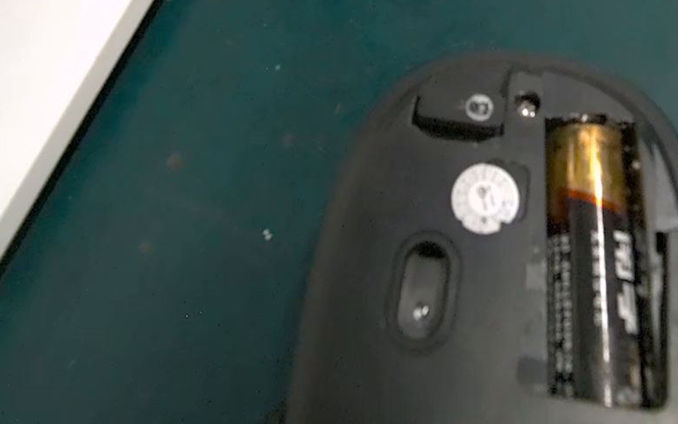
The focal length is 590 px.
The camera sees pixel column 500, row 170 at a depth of 0.081 meters.
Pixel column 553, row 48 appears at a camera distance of 0.118 meters.
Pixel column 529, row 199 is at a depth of 0.079 meters.
